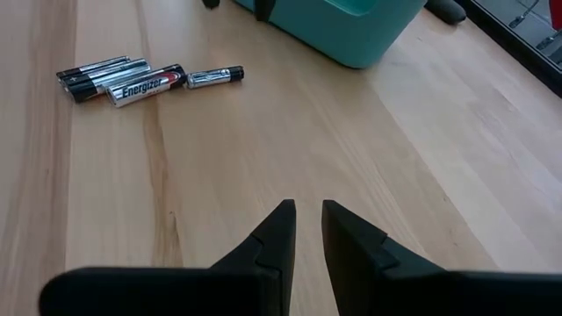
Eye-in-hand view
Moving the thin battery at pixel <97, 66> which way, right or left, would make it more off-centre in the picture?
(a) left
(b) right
a
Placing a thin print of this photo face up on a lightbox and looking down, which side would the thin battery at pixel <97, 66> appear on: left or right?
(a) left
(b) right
a
